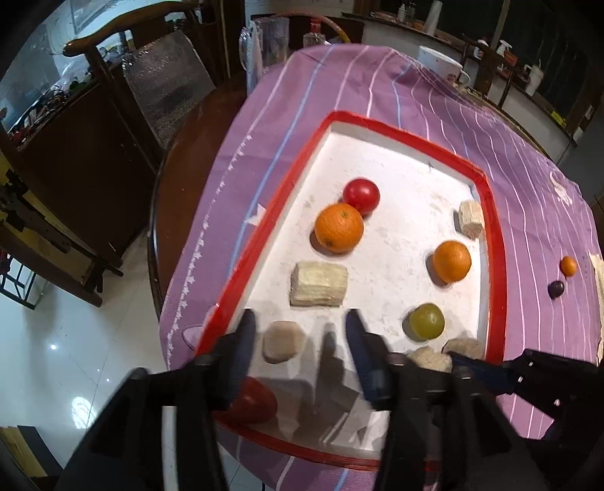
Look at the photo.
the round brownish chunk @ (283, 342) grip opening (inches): 1.1
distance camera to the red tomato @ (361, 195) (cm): 17.1
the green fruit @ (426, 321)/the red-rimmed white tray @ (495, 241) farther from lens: red-rimmed white tray
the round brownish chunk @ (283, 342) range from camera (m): 0.140
